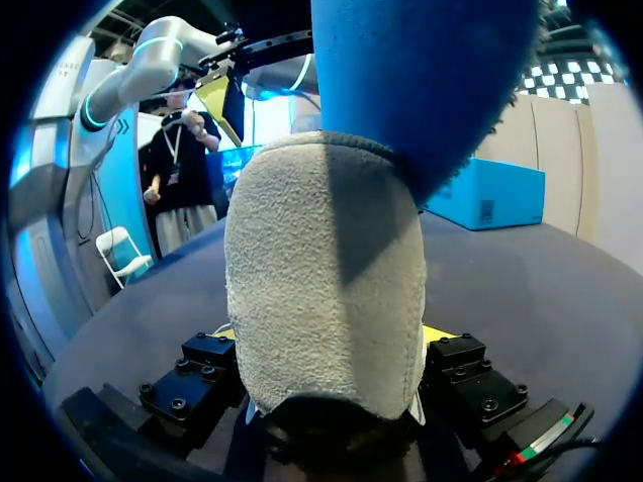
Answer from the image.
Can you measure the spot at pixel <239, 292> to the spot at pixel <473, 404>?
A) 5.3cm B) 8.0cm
B) 8.0cm
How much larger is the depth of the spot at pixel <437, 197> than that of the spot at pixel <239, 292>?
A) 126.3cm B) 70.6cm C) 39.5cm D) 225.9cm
C) 39.5cm
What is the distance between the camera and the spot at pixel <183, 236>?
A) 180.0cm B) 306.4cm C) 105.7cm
C) 105.7cm
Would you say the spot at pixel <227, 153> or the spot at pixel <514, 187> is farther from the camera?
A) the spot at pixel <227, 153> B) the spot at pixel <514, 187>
A) the spot at pixel <227, 153>
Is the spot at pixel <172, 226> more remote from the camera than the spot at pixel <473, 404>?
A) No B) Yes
B) Yes
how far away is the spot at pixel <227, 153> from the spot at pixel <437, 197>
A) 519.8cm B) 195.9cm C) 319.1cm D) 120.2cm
B) 195.9cm
